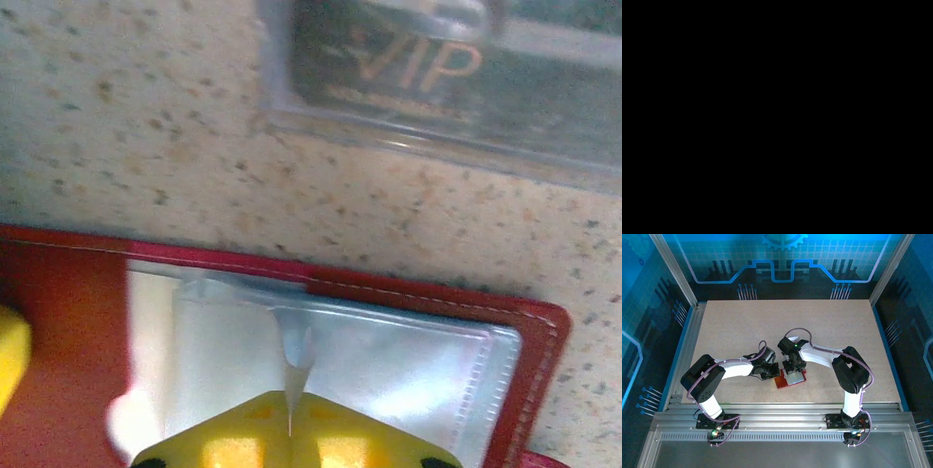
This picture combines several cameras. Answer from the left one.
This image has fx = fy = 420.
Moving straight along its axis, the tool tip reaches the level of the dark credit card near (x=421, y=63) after 2 centimeters.
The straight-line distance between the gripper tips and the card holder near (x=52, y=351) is 7 centimeters.
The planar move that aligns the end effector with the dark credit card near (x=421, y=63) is 3 centimeters right and 7 centimeters up.
